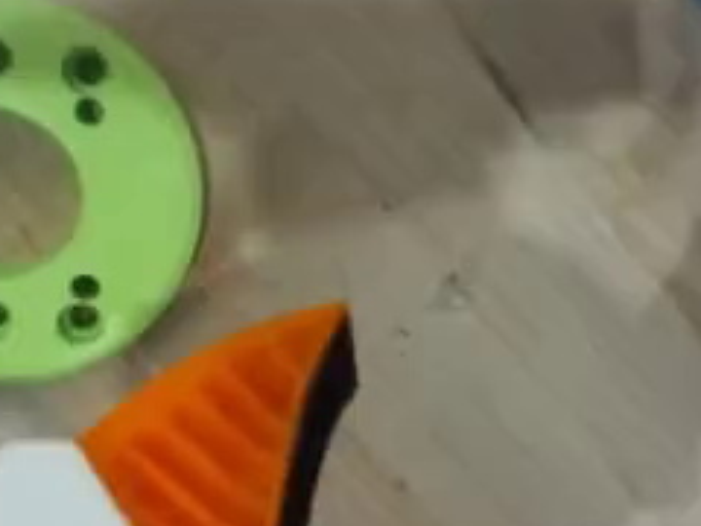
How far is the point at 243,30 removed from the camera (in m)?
0.27

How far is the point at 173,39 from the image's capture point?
0.27 m

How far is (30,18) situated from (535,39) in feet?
0.39

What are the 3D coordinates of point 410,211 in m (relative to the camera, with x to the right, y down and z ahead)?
(0.016, -0.014, 0.288)

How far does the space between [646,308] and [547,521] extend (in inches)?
2.78

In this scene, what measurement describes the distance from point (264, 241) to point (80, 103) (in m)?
0.06

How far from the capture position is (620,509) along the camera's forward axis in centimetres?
31.4

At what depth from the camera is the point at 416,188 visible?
28.7cm

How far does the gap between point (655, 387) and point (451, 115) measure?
101 mm

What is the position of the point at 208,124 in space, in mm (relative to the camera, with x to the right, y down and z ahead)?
(-33, -34, 278)

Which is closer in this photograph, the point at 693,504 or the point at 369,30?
the point at 369,30

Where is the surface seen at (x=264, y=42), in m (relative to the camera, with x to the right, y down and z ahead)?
(-0.020, -0.054, 0.275)

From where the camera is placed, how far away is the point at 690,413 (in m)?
0.31

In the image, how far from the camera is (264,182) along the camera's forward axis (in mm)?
283

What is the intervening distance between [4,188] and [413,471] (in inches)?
4.99

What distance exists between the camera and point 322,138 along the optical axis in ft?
0.93

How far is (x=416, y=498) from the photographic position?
305mm

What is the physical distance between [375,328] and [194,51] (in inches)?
3.30

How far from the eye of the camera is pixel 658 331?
30.4 cm
